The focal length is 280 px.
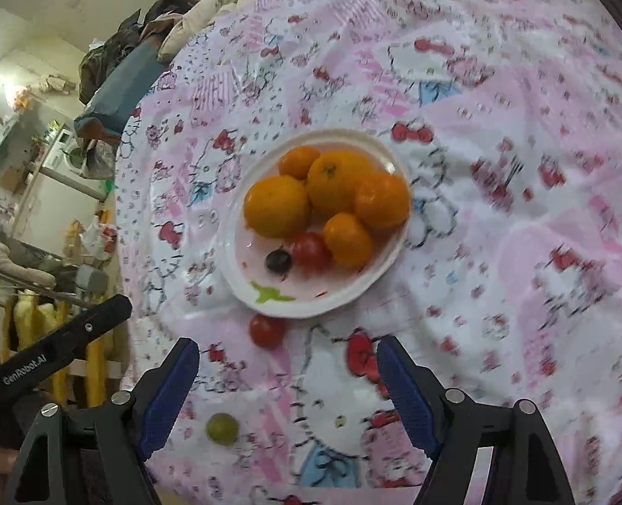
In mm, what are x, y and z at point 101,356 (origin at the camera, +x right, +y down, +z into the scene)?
(-1098, 541, 1077)

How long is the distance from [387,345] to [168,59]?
0.914m

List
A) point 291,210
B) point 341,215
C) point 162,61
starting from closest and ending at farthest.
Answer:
1. point 341,215
2. point 291,210
3. point 162,61

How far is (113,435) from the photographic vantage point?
0.046 meters

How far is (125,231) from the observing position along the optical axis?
42.7 centimetres

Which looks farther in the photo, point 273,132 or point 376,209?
point 273,132

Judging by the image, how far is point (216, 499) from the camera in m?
0.178

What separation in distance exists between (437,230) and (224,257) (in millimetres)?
202

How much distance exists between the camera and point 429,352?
0.170 metres

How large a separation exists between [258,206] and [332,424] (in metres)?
0.193

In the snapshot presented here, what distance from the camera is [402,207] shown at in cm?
18.6

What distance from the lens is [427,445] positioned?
0.060 metres

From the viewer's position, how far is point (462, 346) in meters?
0.156

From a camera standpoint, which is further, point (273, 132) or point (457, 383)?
point (273, 132)

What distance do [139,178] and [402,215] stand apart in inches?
18.86

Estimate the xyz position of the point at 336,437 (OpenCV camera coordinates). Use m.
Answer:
(0.022, 0.138, 0.175)

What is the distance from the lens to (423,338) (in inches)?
6.89

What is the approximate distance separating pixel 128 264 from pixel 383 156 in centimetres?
44.7

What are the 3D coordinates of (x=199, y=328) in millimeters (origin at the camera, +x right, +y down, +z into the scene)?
(-121, 82, 278)

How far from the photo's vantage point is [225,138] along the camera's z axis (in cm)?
37.4

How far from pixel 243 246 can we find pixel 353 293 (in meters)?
0.141

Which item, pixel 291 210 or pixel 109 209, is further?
pixel 109 209

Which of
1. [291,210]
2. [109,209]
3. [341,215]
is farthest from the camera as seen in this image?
[109,209]
